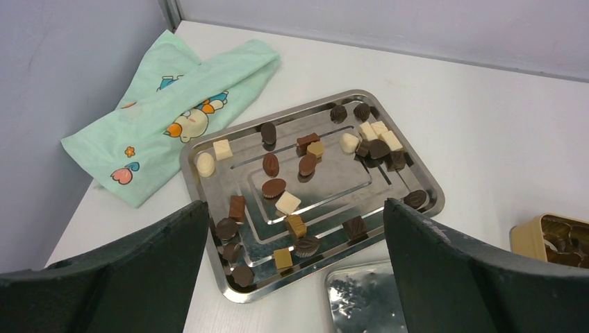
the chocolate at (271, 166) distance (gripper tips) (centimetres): 30.9
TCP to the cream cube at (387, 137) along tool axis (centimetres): 26.7
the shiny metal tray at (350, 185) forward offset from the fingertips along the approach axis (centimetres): 18.9
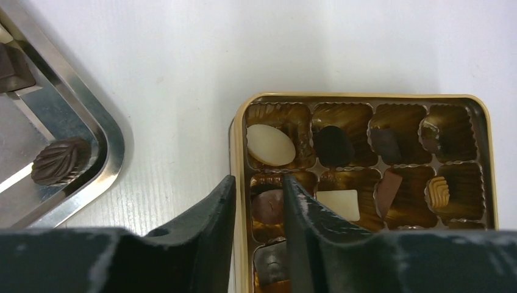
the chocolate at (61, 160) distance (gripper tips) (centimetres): 12.8
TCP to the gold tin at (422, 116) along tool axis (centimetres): 5.4
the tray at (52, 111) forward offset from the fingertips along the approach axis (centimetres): 5.4
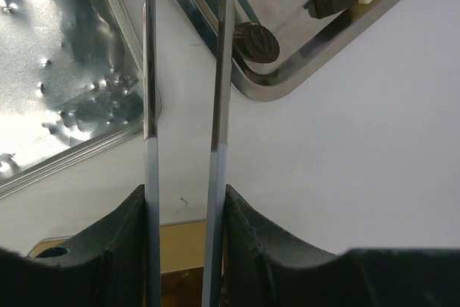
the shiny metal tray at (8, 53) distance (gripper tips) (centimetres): 14.7
